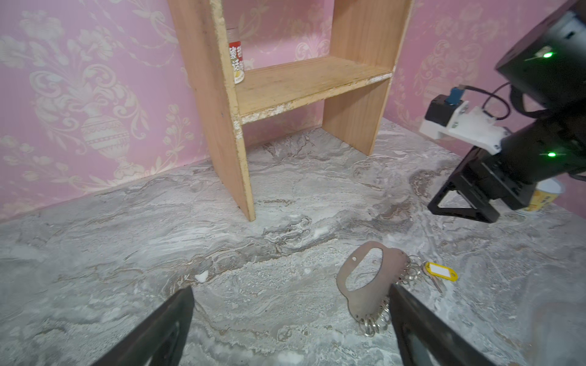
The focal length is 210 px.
Operator: Which one is less deep in the scene, the spot at (x=414, y=324) or the spot at (x=433, y=13)?
Robot: the spot at (x=414, y=324)
Operator: distance from camera to the spot at (x=326, y=281)? A rough figure will do.
Robot: approx. 341 millimetres
Operator: is the camera less than 160 millimetres away from the spot at (x=480, y=202)
(Y/N)
Robot: N
Operator: How far away from the viewer does the spot at (x=375, y=133) sit? A rough figure will do.
Robot: approx. 557 millimetres
Operator: the camera and the spot at (x=443, y=250) more than 200 millimetres apart? (Y/N)
Robot: Y
Operator: What's the distance to the spot at (x=175, y=113) from the camera position? A rough figure will do.
Robot: approx. 514 millimetres
Operator: What distance is there between the spot at (x=480, y=202) and the spot at (x=375, y=133)? A rough figure will do.
Robot: approx. 348 millimetres
